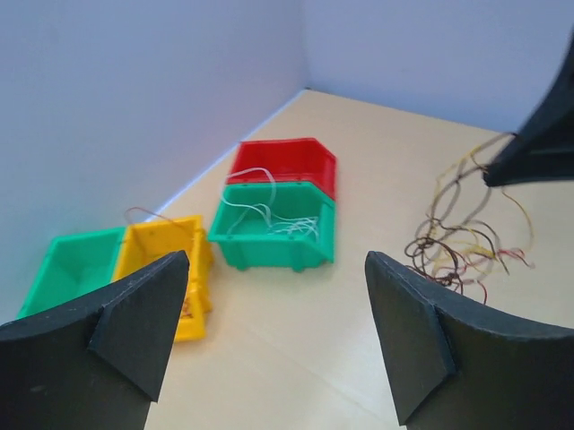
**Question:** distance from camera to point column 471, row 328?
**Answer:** 6.7 centimetres

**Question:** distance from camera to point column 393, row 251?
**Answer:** 54.0 centimetres

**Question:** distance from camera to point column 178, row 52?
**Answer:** 59.5 centimetres

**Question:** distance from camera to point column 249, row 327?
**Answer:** 48.6 centimetres

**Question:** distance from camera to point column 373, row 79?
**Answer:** 81.7 centimetres

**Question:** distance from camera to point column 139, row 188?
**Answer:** 63.3 centimetres

